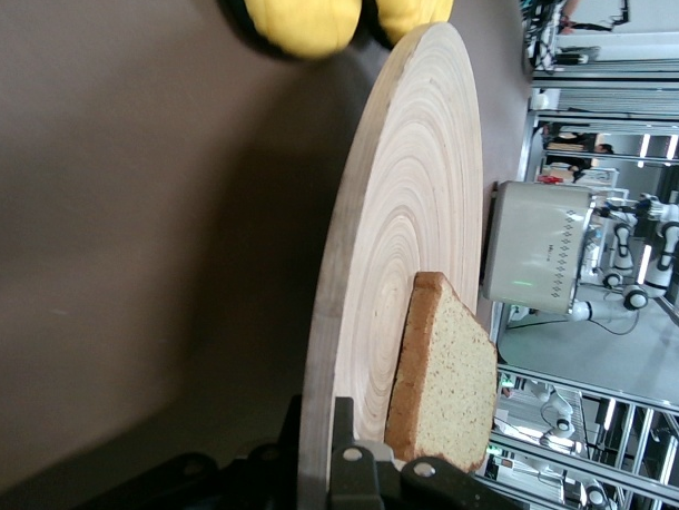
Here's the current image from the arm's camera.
(1) Is the distance from the camera to the surface at column 351, row 427 greater than the distance to the surface at column 365, row 156? Yes or no?
Solution: Yes
(2) How far is the surface at column 74, row 10 from where the picture was taken?
Solution: About 9.1 centimetres
(3) How far is the surface at column 365, row 156 from the surface at column 16, row 98?
Solution: About 7.2 centimetres
(4) Give me the range from the camera to the surface at column 450, row 345.
Solution: About 23.0 centimetres
(5) Using depth, how far is the surface at column 202, row 331 from the surface at column 450, row 345?
Solution: About 14.0 centimetres
(6) Could you estimate how far the surface at column 16, row 98 is from the camera?
Solution: About 8.4 centimetres
(7) Say whether the surface at column 95, row 252 sits closer to the lens than the surface at column 202, row 331 does. Yes or no?
Solution: Yes
